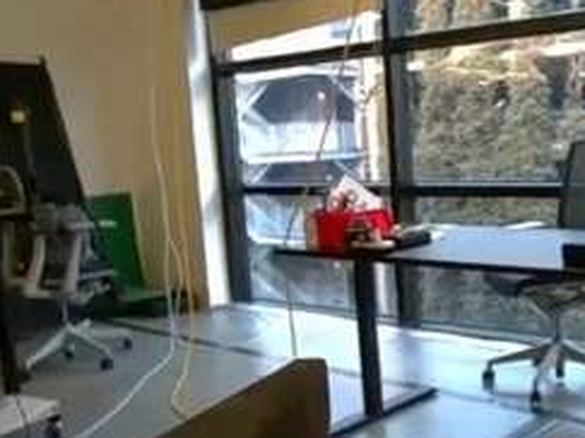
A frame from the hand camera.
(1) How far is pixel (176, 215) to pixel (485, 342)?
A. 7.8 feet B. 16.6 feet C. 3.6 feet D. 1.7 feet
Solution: A
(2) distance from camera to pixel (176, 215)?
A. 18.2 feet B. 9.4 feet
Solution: A
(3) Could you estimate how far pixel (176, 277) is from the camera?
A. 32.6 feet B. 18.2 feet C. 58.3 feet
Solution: B
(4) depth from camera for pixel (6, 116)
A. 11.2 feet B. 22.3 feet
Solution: A
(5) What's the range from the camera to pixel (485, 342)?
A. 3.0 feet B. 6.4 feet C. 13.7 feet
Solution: C
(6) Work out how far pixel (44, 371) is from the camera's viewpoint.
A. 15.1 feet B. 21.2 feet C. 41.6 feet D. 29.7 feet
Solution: A
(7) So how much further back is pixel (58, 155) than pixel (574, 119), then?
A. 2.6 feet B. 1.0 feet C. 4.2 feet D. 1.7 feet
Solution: C
